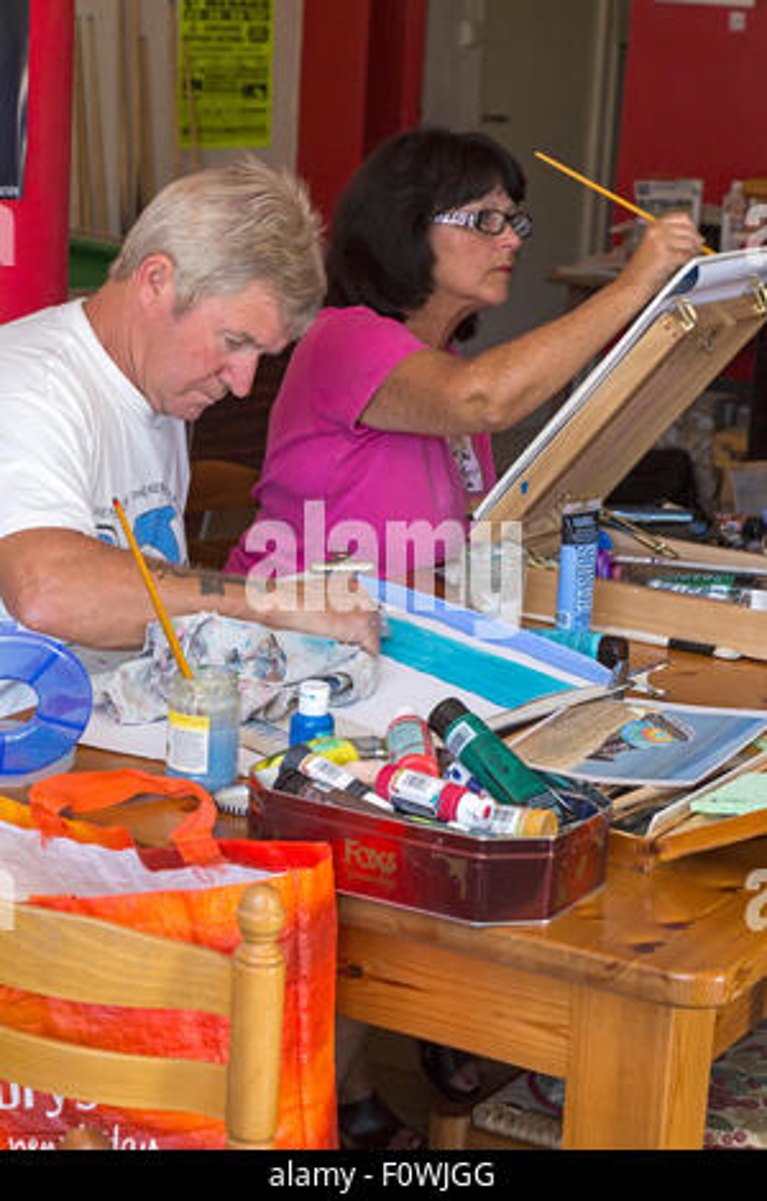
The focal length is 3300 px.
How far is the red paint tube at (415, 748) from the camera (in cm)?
305.7
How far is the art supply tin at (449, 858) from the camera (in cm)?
287.3
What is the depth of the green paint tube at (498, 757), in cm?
299.5
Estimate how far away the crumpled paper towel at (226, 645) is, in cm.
327.3
